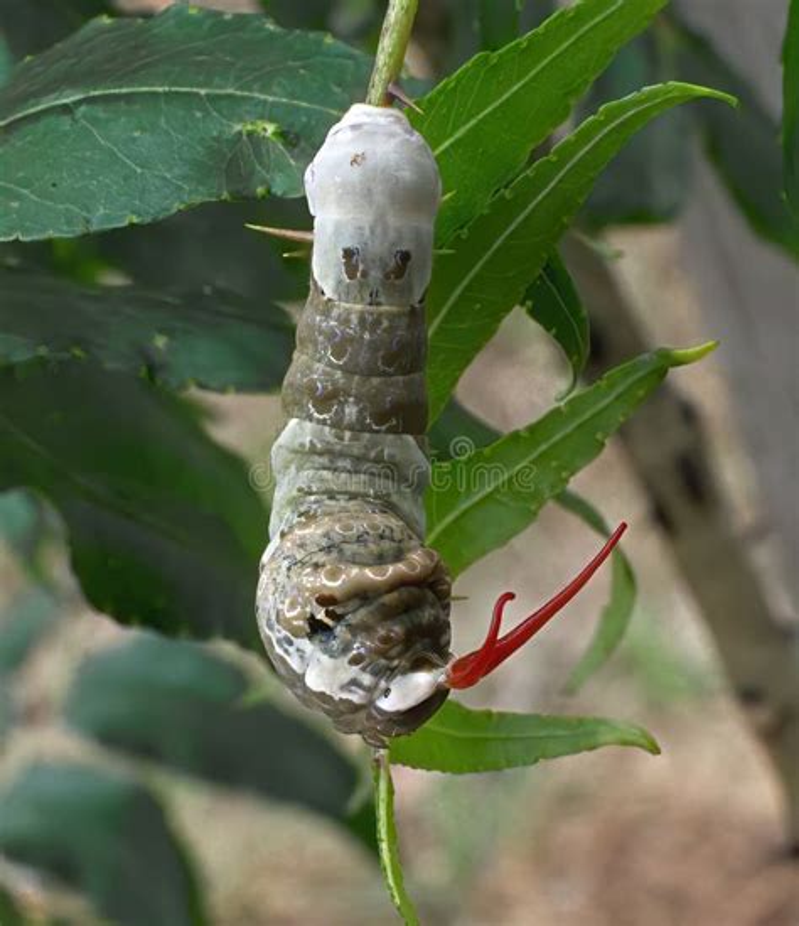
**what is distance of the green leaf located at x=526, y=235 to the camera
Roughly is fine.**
177mm

